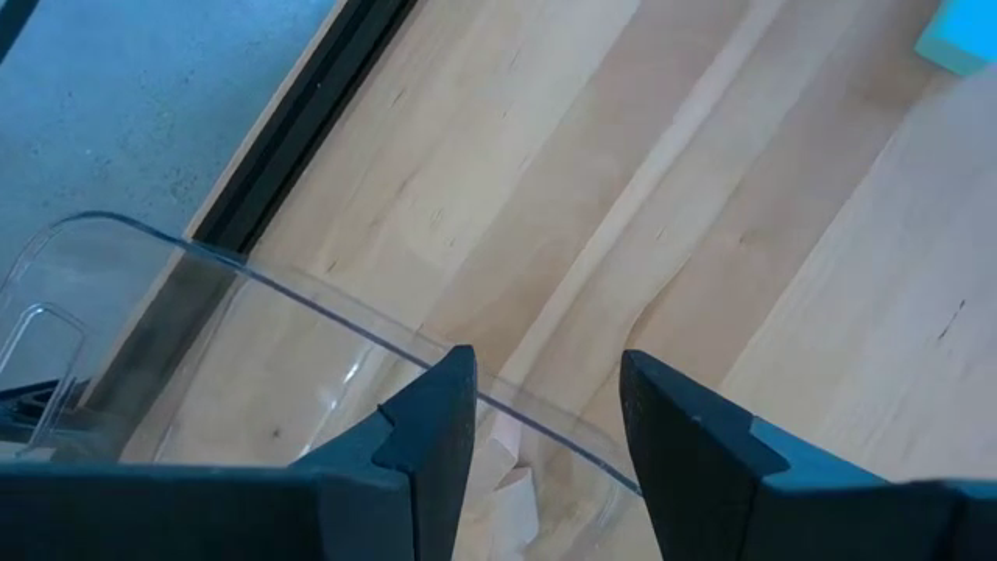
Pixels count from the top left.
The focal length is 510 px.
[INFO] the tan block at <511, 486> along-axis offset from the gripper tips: 10.6 centimeters
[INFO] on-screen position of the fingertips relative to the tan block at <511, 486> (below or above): above
